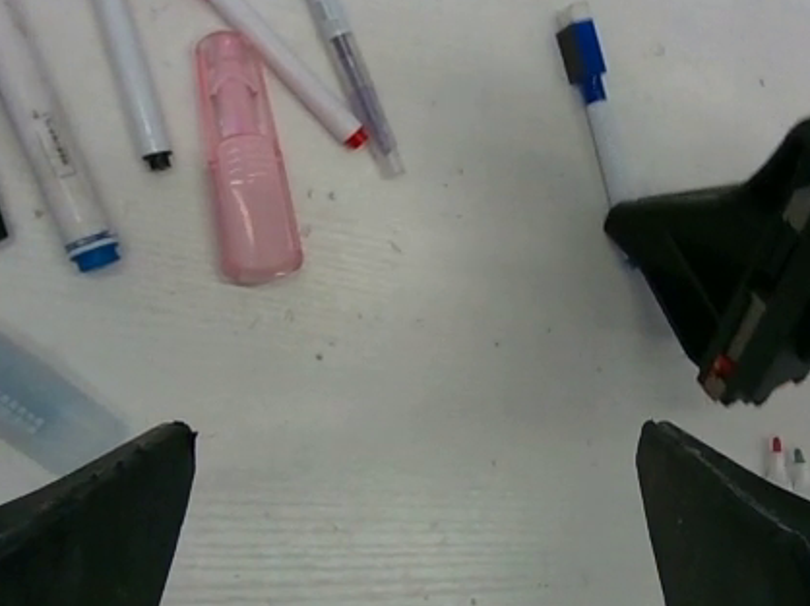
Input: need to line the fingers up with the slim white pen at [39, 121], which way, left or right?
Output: Left, no doubt.
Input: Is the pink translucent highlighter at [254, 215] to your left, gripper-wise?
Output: yes
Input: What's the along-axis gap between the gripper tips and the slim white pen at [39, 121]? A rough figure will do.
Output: Approximately 4 inches.
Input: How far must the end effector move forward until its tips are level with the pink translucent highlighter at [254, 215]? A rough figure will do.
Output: 4 inches.
